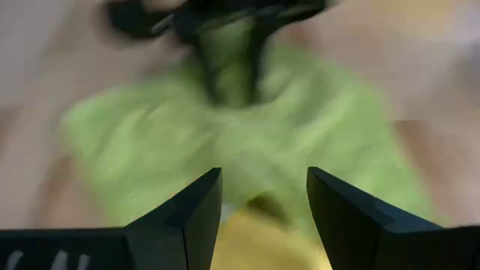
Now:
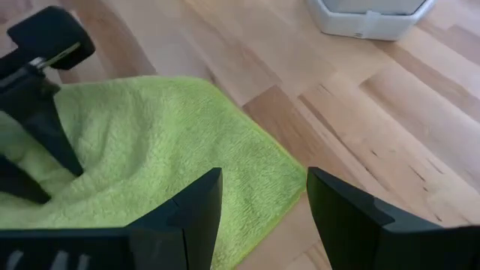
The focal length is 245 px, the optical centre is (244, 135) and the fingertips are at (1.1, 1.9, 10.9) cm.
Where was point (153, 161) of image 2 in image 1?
[311, 129]
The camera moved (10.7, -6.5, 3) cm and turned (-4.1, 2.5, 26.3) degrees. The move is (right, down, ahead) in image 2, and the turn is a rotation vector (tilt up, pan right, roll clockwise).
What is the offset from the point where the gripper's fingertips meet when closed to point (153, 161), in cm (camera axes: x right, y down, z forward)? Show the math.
In image 1: (311, 129)
Lens distortion: small
With the camera's turn undone = (311, 129) rotated by (4.1, -2.5, -26.3) degrees = (287, 85)
Parallax in x = 287 - 153 = 134 px
Pixels from centre = 287 - 244 = 43 px
Depth = (focal length * move right - pixels from centre * move ahead) / parallax = (245 * 10.7 - 43 * 3) / 134 = (2621.5 - 129) / 134 = 2492.5 / 134 = 18.6 cm
Right of the camera = (x - centre x) * depth / focal length = (153 - 244) * 18.6 / 245 = -6.9 cm
Down from the camera = (y - centre y) * depth / focal length = (161 - 135) * 18.6 / 245 = 2.0 cm
From the fingertips = (right, down, depth) - fingertips = (-6.9, 2.0, 18.6) - (1.1, 1.9, 10.9) = (-8.0, 0.1, 7.7) cm
Between the fingers? no
